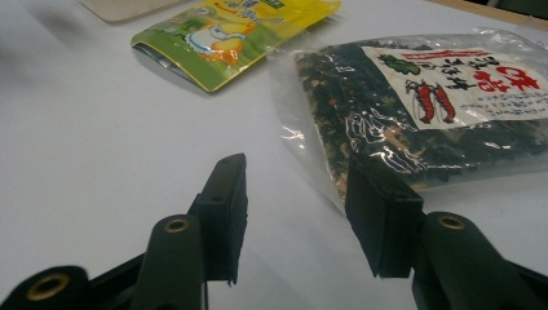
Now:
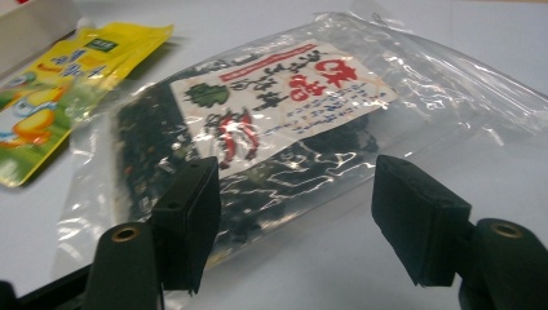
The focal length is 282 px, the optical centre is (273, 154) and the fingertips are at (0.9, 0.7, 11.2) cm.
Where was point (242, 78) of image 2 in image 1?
[424, 60]
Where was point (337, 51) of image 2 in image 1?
[515, 62]
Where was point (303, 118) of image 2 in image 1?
[493, 105]
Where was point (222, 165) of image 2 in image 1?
[424, 120]
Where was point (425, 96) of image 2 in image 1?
out of view
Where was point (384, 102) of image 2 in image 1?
out of view
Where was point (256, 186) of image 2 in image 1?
[454, 144]
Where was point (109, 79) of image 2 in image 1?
[287, 30]
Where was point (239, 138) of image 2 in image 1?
[437, 104]
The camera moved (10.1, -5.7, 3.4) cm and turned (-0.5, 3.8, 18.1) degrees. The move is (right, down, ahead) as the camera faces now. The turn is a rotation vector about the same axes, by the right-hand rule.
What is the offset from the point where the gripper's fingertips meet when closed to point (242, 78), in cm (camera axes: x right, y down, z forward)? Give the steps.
Match in image 1: (424, 60)
Lens distortion: small
Corrected for the turn = (424, 60) rotated by (0.5, -3.8, -18.1) degrees = (366, 22)
Disparity in x = 366 - 242 = 124 px
Pixels from centre = 366 - 273 = 93 px
Depth = (focal length * move right - pixels from centre * move ahead) / disparity = (282 * 10.1 - 93 * 3.4) / 124 = (2848.2 - 316.2) / 124 = 2532 / 124 = 20.4 cm
Right of the camera = (x - centre x) * depth / focal length = (242 - 273) * 20.4 / 282 = -2.2 cm
Down from the camera = (y - centre y) * depth / focal length = (78 - 154) * 20.4 / 282 = -5.5 cm
Offset = (right, down, depth) - fingertips = (-2.2, -5.5, 20.4) - (0.9, 0.7, 11.2) = (-3.1, -6.2, 9.2) cm
Is that point where the fingertips would close? no
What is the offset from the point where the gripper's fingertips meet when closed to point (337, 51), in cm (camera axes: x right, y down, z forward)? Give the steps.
Match in image 1: (515, 62)
Lens distortion: small
Corrected for the turn = (515, 62) rotated by (0.5, -3.8, -18.1) degrees = (447, -1)
Disparity in x = 447 - 337 = 110 px
Pixels from centre = 447 - 273 = 174 px
Depth = (focal length * move right - pixels from centre * move ahead) / disparity = (282 * 10.1 - 174 * 3.4) / 110 = (2848.2 - 591.6) / 110 = 2256.6 / 110 = 20.5 cm
Right of the camera = (x - centre x) * depth / focal length = (337 - 273) * 20.5 / 282 = 4.7 cm
Down from the camera = (y - centre y) * depth / focal length = (51 - 154) * 20.5 / 282 = -7.5 cm
Offset = (right, down, depth) - fingertips = (4.7, -7.5, 20.5) - (0.9, 0.7, 11.2) = (3.8, -8.2, 9.3) cm
Is that point where the fingertips would close? no
